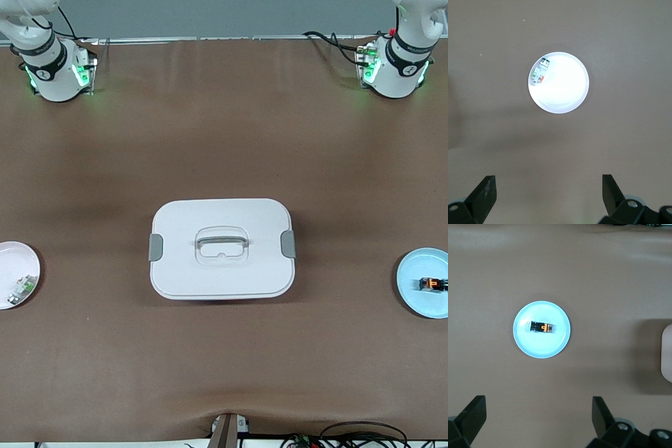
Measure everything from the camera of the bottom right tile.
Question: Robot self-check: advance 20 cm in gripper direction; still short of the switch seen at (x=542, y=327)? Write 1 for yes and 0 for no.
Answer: 1

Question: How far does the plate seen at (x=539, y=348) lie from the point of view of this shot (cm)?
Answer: 60.3 cm

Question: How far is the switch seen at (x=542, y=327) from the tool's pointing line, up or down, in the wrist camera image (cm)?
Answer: up 6.0 cm

